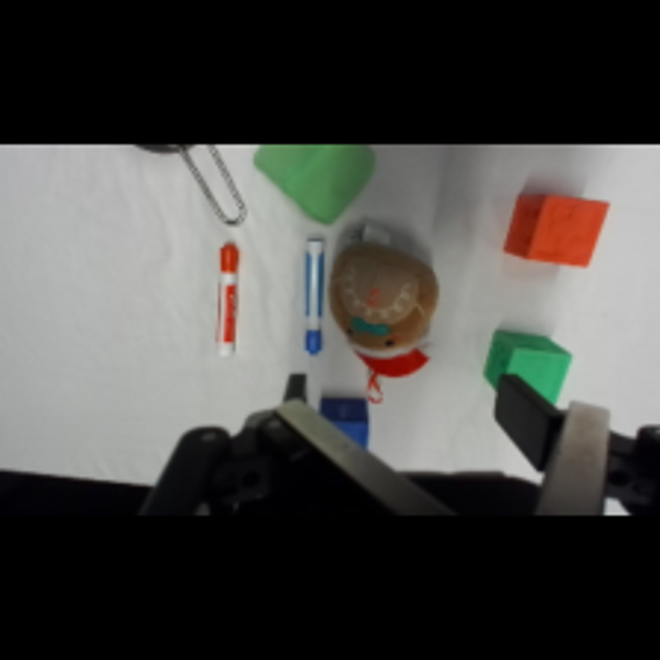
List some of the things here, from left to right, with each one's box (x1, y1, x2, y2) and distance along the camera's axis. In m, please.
- red marker: [215, 245, 239, 357], 0.377 m
- light green object: [253, 144, 374, 224], 0.314 m
- blue marker: [306, 239, 324, 357], 0.352 m
- blue cube: [321, 398, 368, 448], 0.388 m
- brown plush toy: [330, 245, 439, 404], 0.300 m
- green cube: [486, 330, 572, 404], 0.334 m
- red cube: [504, 194, 610, 268], 0.302 m

